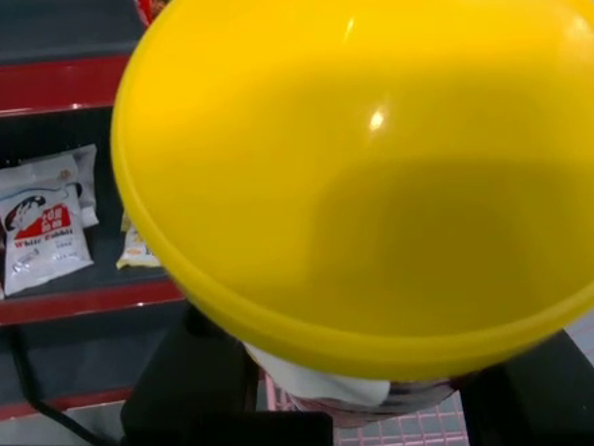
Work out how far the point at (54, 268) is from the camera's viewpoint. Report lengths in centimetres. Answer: 70.5 centimetres
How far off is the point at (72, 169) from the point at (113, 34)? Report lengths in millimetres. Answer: 449 millimetres
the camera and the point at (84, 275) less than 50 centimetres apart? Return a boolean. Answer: false
